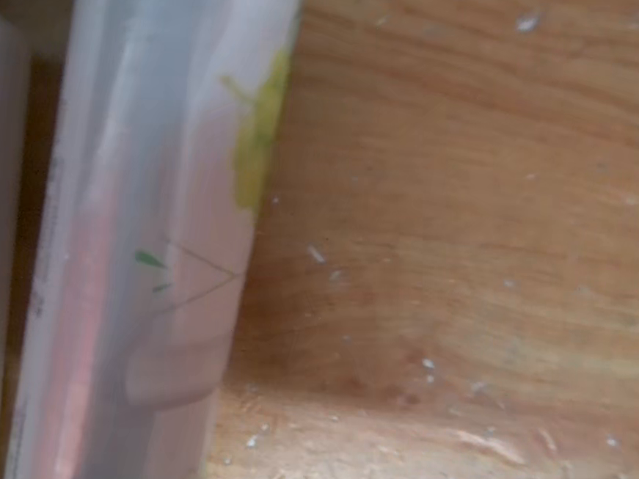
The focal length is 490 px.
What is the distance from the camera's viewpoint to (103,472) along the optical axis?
92mm

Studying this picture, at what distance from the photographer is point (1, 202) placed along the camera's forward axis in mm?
112

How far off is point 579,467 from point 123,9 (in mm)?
157

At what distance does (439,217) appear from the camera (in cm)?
14.3

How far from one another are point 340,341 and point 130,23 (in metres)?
0.092

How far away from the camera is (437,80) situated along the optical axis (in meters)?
0.142

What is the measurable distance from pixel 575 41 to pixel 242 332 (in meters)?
0.110

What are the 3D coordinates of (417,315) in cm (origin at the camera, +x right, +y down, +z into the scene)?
(2.6, 2.0, 14.3)

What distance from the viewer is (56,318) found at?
92mm

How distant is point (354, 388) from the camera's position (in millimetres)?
143

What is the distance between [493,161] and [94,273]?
4.14 inches

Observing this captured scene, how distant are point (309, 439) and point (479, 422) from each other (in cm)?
4.7

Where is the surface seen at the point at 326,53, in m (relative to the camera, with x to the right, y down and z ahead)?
(0.000, -0.046, 0.139)

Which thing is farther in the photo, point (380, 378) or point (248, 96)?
point (380, 378)

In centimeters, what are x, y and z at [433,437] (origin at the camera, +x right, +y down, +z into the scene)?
(3.1, 5.3, 14.5)

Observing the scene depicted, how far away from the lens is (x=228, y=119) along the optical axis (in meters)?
0.097

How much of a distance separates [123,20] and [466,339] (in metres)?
0.113

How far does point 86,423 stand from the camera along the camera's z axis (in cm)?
9.1

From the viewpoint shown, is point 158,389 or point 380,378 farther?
point 380,378

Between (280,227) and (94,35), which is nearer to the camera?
(94,35)

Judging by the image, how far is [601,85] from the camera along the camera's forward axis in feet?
0.476
